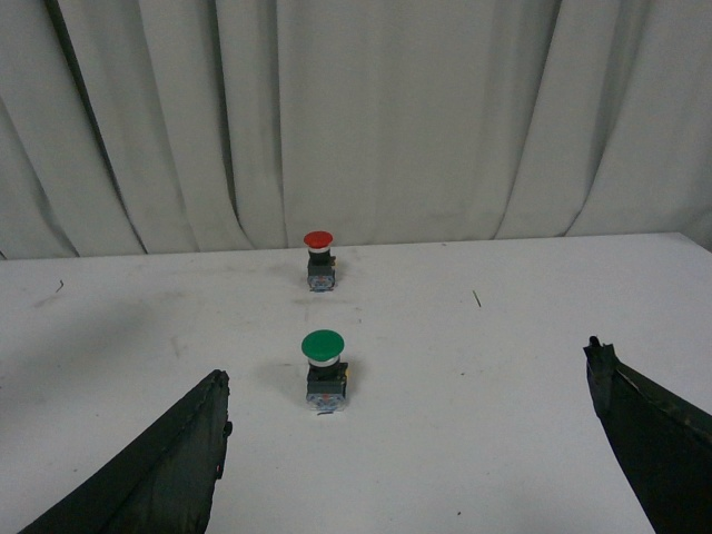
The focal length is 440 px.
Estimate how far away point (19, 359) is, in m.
0.504
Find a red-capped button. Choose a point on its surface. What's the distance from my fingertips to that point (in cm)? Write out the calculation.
Where the fingertips would meet: at (391, 372), depth ~ 10.0 cm
Red-capped button: at (317, 239), depth ~ 58.0 cm
Forward = object depth - fingertip depth = 58.0 - 10.0 = 48.0 cm
Right of the fingertips ~ -5.9 cm
Down from the fingertips ~ -6.5 cm
Total distance = sqrt(forward**2 + right**2 + down**2) = sqrt(48.0**2 + (-5.9)**2 + (-6.5)**2) = 48.8 cm
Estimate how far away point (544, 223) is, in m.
0.701
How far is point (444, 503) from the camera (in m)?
0.343
